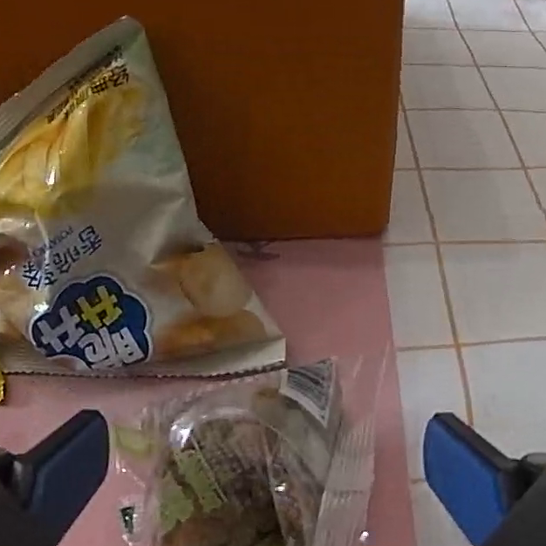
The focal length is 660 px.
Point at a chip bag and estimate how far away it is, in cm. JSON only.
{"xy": [71, 205], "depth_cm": 17.8}
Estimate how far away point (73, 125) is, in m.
0.178
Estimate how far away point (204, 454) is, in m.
0.153
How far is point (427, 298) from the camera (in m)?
0.224
